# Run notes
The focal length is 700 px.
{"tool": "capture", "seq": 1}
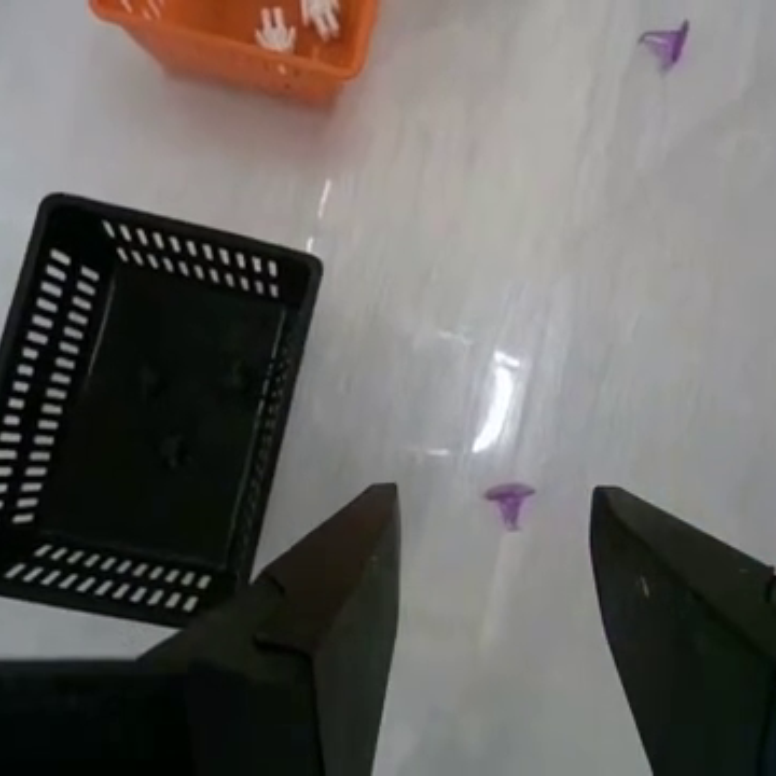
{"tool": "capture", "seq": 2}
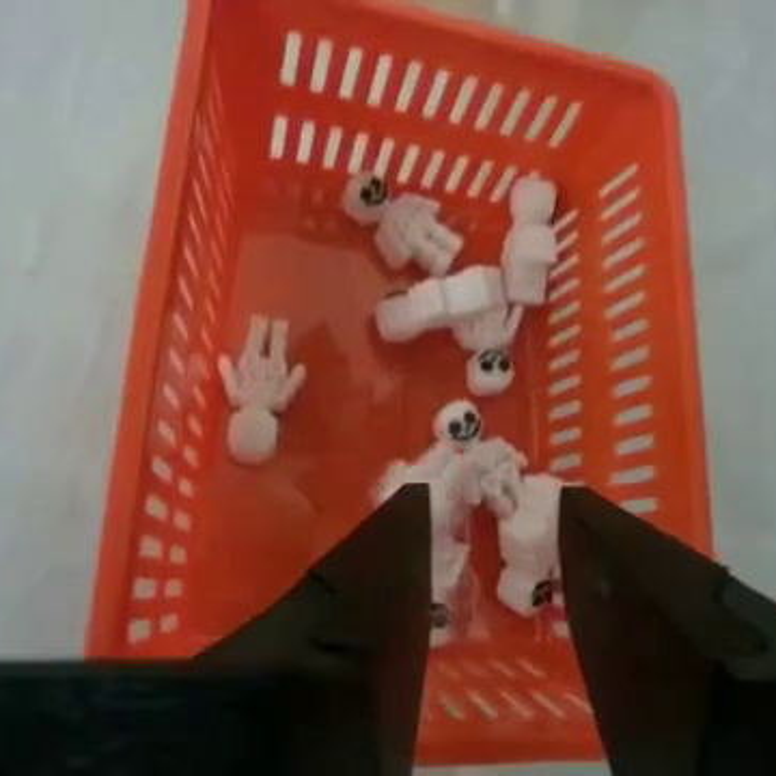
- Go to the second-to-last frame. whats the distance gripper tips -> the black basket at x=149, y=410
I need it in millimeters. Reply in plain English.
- Around 252 mm to the black basket at x=149, y=410.
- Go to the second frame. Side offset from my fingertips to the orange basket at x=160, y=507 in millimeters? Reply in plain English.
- Estimate: 62 mm to the left.
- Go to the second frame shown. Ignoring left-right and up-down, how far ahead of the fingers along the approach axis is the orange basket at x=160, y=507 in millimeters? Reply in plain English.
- Roughly 20 mm.
